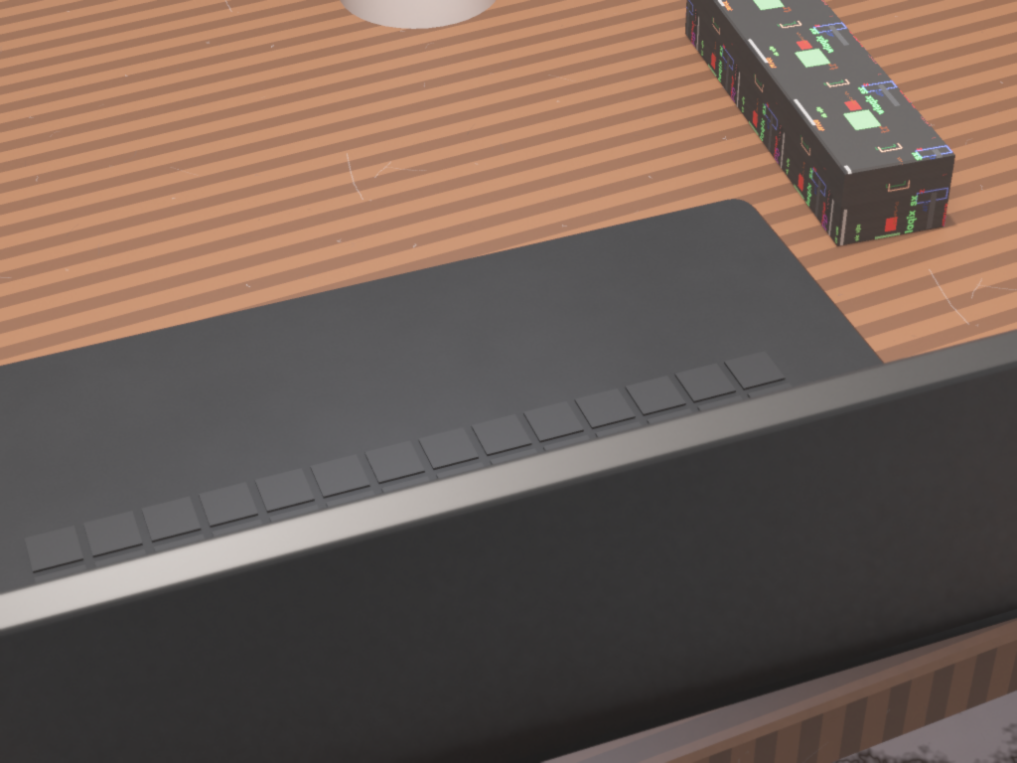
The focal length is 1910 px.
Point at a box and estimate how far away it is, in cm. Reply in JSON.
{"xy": [826, 115], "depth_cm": 75.8}
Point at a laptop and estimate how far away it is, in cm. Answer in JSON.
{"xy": [503, 555], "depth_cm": 38.0}
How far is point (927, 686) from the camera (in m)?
0.585
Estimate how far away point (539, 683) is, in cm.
47.8
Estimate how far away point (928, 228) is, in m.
0.756
